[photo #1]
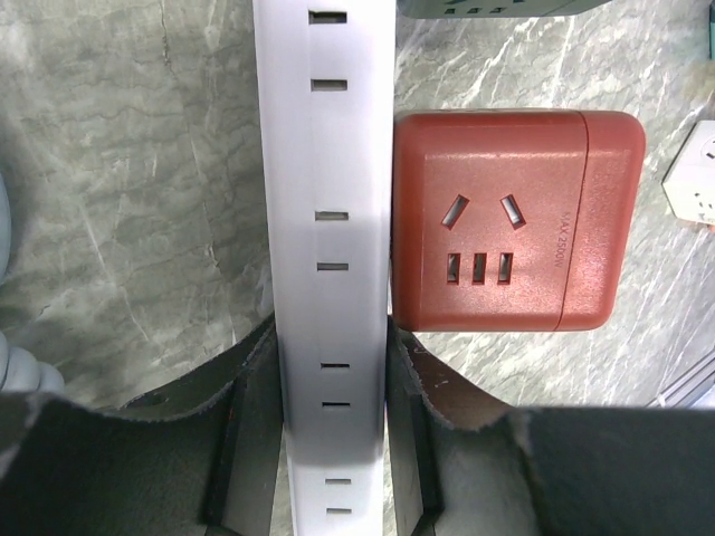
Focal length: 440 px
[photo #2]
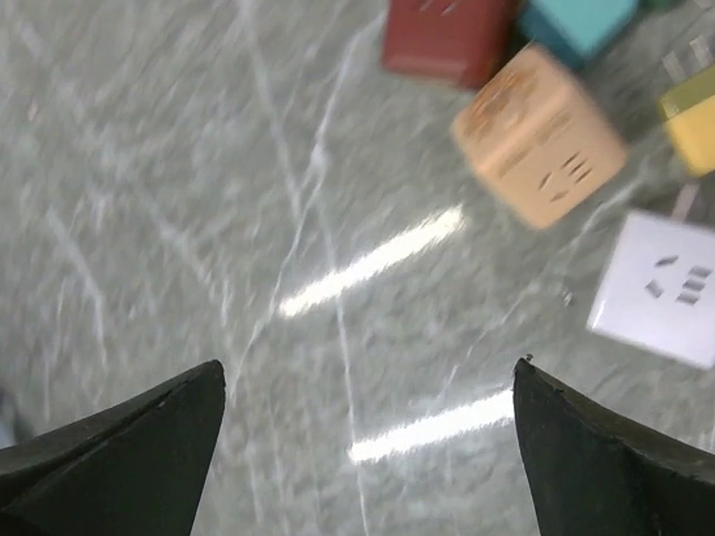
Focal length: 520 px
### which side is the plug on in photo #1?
Right.

